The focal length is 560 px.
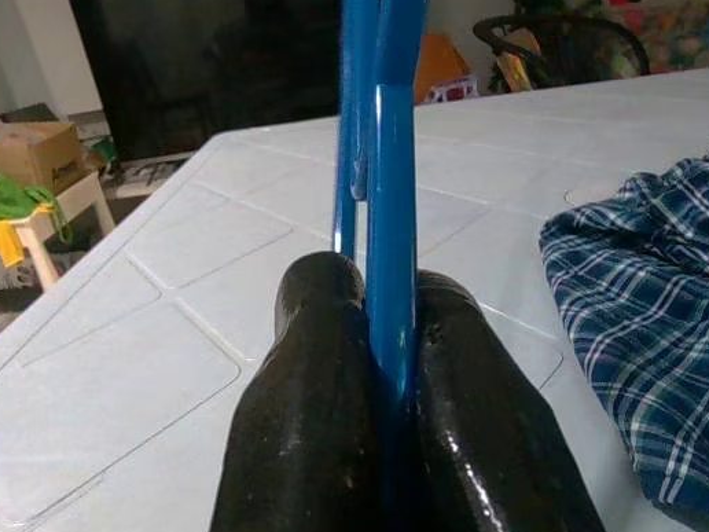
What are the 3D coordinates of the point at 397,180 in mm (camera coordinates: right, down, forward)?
(6, -12, 77)

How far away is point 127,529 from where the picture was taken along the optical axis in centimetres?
18.7

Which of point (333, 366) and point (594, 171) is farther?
point (594, 171)

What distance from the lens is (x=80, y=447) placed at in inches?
8.91

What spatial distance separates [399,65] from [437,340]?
39 mm

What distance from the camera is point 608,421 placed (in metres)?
0.199

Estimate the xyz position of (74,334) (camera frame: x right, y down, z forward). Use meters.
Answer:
(-0.158, 0.039, 0.311)

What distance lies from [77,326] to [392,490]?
11.95 inches

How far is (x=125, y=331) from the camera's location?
306 millimetres

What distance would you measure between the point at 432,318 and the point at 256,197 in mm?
433

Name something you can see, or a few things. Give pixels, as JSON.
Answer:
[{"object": "hanger", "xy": [385, 131]}]

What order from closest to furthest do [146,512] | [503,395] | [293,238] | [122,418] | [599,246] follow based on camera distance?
[503,395]
[146,512]
[122,418]
[599,246]
[293,238]

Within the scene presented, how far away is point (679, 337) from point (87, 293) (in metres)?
0.330

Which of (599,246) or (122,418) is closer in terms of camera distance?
(122,418)

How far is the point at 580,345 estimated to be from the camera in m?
0.229

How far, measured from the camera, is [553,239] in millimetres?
316

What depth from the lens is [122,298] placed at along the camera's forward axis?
0.343m

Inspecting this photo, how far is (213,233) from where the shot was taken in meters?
0.422
